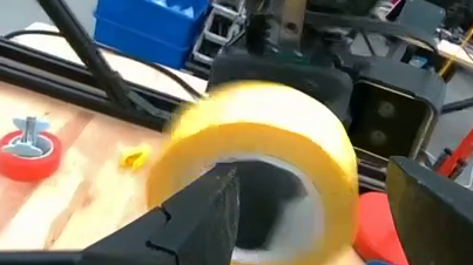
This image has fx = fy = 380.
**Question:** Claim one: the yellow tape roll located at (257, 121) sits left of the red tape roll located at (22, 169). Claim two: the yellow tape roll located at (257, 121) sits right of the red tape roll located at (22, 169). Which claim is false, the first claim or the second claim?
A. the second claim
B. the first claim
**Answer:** B

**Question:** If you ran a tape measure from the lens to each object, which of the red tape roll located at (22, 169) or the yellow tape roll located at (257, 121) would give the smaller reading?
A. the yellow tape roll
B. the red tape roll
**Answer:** A

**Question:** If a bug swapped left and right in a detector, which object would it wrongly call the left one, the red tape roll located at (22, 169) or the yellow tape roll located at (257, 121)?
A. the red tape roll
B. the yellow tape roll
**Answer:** B

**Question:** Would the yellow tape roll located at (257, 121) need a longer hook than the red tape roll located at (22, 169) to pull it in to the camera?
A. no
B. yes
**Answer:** A

